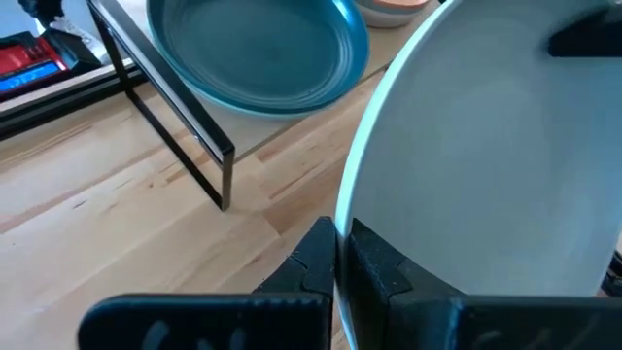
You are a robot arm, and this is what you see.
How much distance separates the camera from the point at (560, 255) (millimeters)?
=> The depth is 178 millimeters.
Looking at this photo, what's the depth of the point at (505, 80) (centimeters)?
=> Maybe 14.4 centimeters.
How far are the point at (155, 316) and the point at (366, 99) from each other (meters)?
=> Looks like 0.540 meters.
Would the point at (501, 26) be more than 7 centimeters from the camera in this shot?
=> yes
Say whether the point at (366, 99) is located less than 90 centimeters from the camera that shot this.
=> yes
